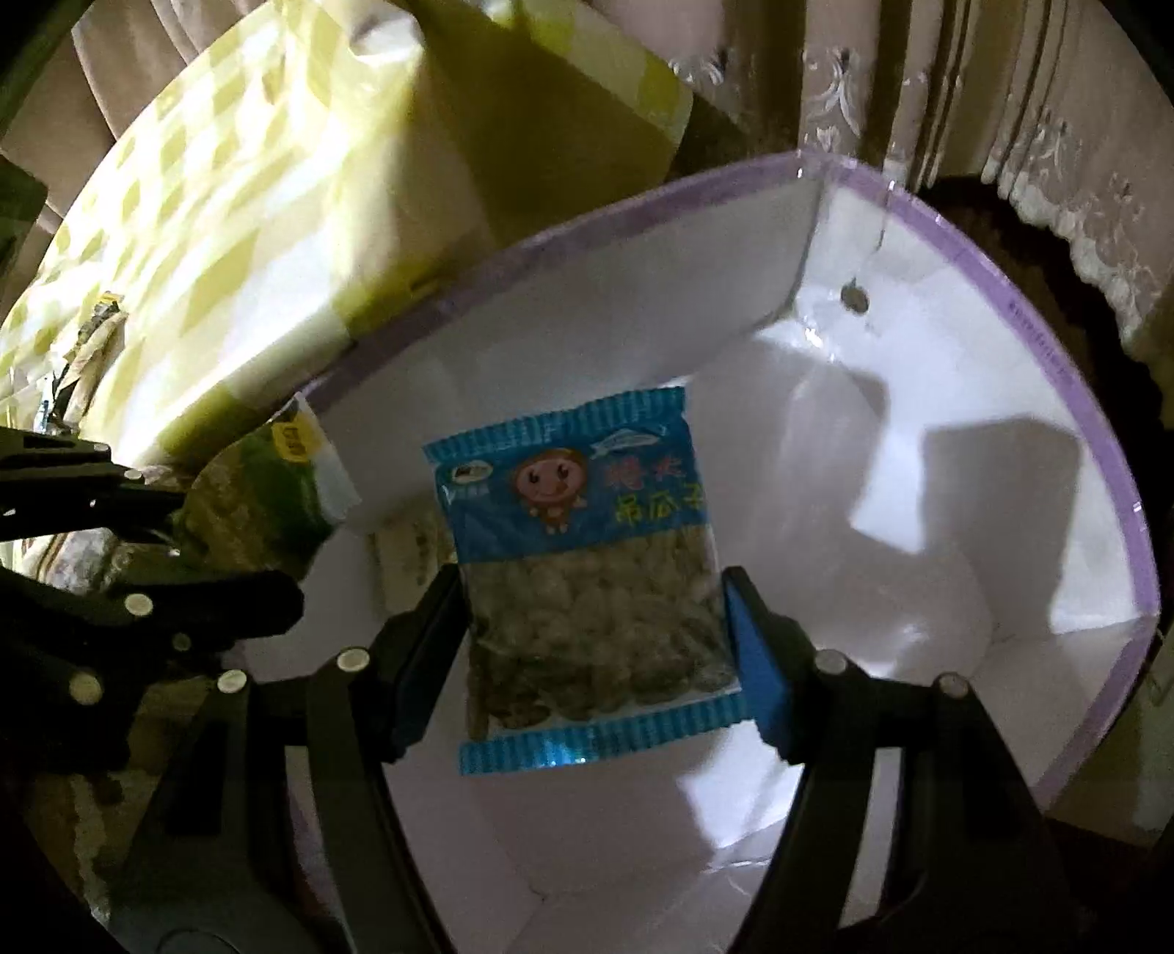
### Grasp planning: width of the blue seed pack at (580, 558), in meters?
Just about 0.062 meters.

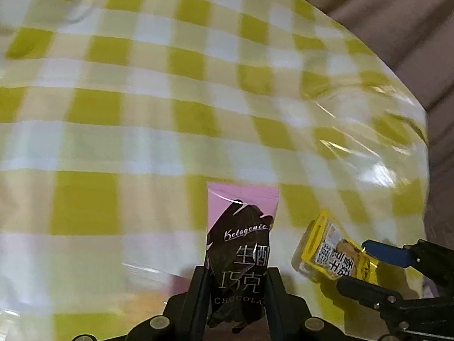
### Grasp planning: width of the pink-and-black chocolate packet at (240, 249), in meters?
Just about 0.028 meters.

